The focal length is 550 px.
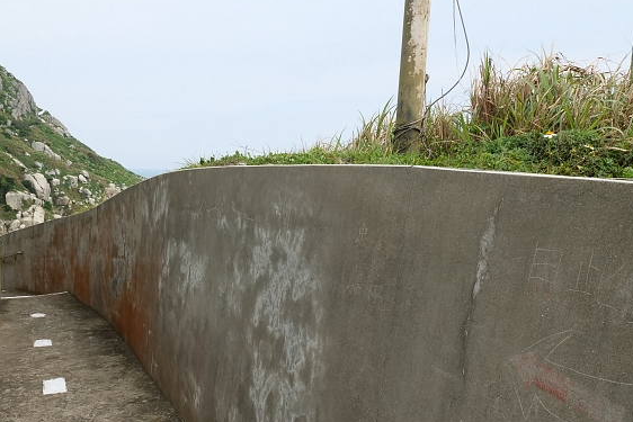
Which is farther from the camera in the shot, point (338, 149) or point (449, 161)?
point (338, 149)

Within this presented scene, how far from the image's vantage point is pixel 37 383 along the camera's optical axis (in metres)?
5.34

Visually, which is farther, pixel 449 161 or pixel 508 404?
pixel 449 161

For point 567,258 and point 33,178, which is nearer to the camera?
point 567,258

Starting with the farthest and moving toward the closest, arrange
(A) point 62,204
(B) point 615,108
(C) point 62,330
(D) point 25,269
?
(A) point 62,204 > (D) point 25,269 > (C) point 62,330 > (B) point 615,108

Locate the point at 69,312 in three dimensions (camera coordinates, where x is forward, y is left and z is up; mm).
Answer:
(8756, 4041, -1660)

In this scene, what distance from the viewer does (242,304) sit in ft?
11.3

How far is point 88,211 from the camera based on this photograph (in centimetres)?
937

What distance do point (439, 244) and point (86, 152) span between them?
2535 inches

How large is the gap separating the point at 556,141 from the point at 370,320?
4.99 feet

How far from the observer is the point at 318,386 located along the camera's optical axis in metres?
2.52

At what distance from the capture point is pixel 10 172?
3926 cm

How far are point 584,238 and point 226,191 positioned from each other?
2827 millimetres

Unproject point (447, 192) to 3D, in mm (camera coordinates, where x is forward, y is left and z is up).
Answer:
(1898, -442, 58)

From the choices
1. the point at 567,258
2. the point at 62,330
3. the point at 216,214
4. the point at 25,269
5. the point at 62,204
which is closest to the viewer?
the point at 567,258

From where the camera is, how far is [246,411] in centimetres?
325

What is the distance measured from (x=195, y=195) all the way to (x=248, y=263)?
1371mm

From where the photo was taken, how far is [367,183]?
7.79ft

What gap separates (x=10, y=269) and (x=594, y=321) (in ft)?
54.0

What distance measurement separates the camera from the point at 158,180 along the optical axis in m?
5.74

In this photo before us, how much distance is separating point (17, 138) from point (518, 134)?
53.0 metres

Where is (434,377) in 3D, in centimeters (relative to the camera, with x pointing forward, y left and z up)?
(185, -39, -56)

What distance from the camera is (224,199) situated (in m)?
3.93
